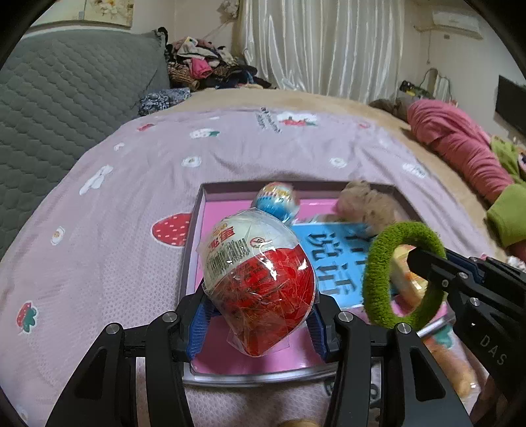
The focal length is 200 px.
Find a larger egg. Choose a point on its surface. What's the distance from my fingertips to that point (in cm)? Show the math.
Where the fingertips would meet: pixel (259, 278), depth ≈ 13.1 cm
Larger egg: pixel (260, 282), depth ≈ 7.6 cm
Forward = object depth − fingertip depth = 7.6 − 13.1 = -5.5 cm
Right of the fingertips ≈ 0.0 cm
Down from the fingertips ≈ -1.3 cm
Straight-line distance = √(forward² + right² + down²) = √((-5.5)² + 0.0² + (-1.3)²) = 5.7 cm
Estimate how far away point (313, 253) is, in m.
0.219
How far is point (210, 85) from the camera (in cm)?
126.7
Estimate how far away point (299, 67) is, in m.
1.742
